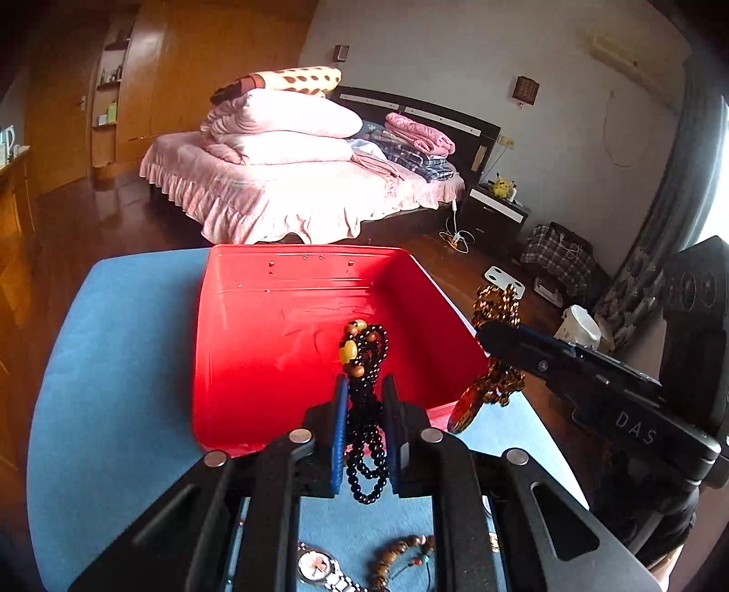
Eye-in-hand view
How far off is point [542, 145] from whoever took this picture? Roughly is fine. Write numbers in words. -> One hundred sixty-six centimetres.
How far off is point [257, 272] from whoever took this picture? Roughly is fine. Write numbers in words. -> Thirty-two centimetres.
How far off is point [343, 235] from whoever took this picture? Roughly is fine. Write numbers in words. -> One hundred twelve centimetres.
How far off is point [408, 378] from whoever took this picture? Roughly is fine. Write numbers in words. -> Twenty-nine centimetres.
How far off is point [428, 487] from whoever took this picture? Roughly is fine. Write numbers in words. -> Six centimetres.
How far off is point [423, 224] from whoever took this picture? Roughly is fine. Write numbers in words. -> One hundred eighty-two centimetres.
